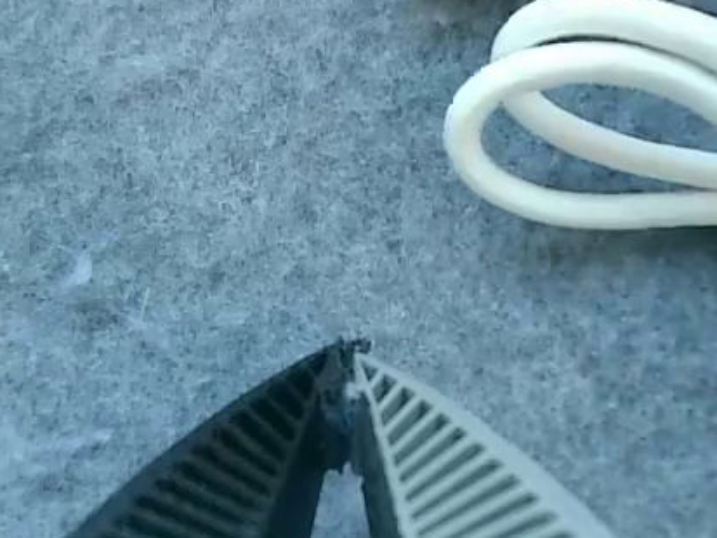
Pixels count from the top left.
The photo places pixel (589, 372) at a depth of 13.1 cm.
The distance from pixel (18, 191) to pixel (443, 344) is 9.3 cm.
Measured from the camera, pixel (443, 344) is 13.8 cm away.
